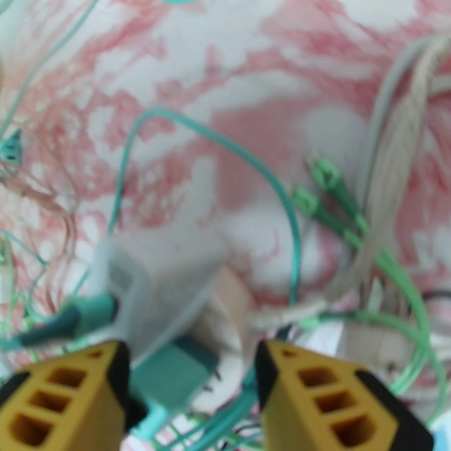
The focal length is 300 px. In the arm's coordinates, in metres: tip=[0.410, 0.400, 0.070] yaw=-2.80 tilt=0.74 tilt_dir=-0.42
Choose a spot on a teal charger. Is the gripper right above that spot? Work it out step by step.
Teal charger: pixel (168, 381)
Going straight down, the gripper lands at: (262, 310)
Error right in the image ≈ -0.023 m
Error up in the image ≈ -0.024 m
Image right, in the arm's axes = (cos(yaw), sin(yaw)) = (cos(-2.80), sin(-2.80)) = (-0.942, -0.335)
Image up, in the arm's axes = (-sin(yaw), cos(yaw)) = (0.335, -0.942)
Move = error right * image right + error up * image up = -0.023 * (-0.942, -0.335) + (-0.024) * (0.335, -0.942) = (0.014, 0.030) m
Target = tip + move = (0.410, 0.400) + (0.014, 0.030) = (0.424, 0.430) m
Length of the move = sqrt(0.014^2 + 0.030^2) = 0.033 m
Lined up (within 0.02 m)? 0.033 >= 0.02, so no
